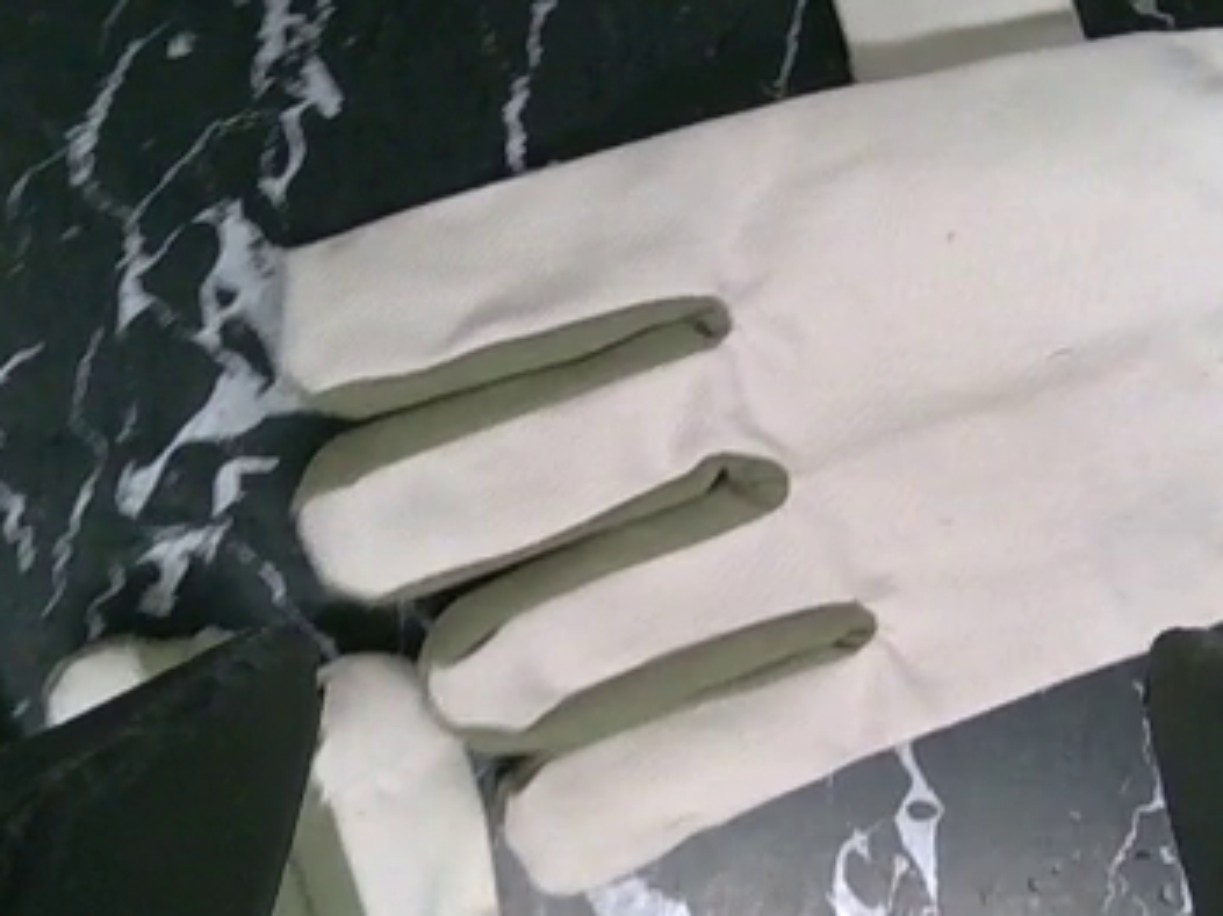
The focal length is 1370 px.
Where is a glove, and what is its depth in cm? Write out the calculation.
Location: (820, 423)
Edges: (845, 90), (1027, 690)
Apparent size = √((1027 − 845)² + (690 − 90)²) = 627 px
Physical size ≈ 12.9 cm
Depth = focal length × physical size ÷ apparent size = 1370 × 12.9 ÷ 627 = 28.2 cm
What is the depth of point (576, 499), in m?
0.26
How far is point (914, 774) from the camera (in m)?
0.30
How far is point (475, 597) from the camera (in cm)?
25.5
